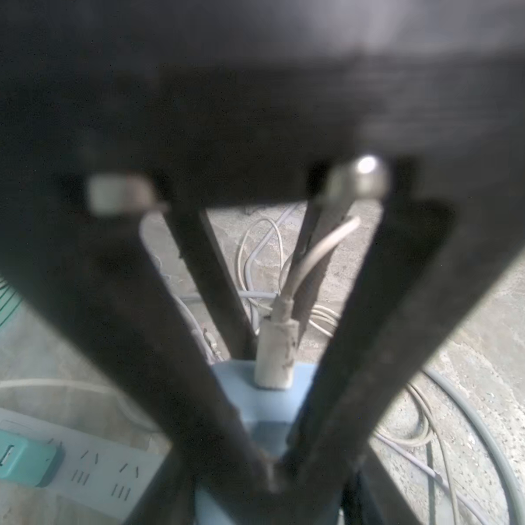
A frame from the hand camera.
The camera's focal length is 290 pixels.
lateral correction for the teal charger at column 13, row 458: Left.
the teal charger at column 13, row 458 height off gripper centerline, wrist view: Down: 12.9 centimetres.
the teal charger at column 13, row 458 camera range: 21.9 centimetres.
